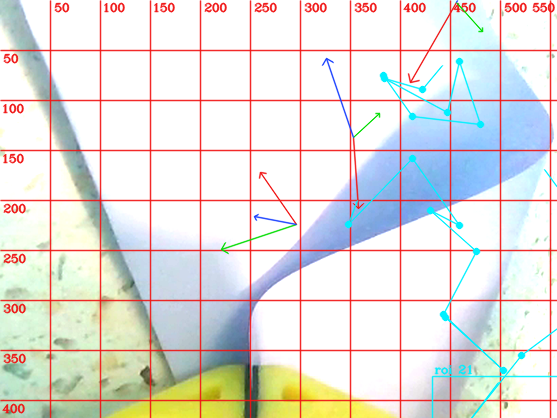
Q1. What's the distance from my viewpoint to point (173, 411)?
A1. 2.9 inches from the camera.

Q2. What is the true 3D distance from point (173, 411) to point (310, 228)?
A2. The distance is about 1.6 inches.

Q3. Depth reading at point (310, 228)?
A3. Somewhere near 3.9 inches.

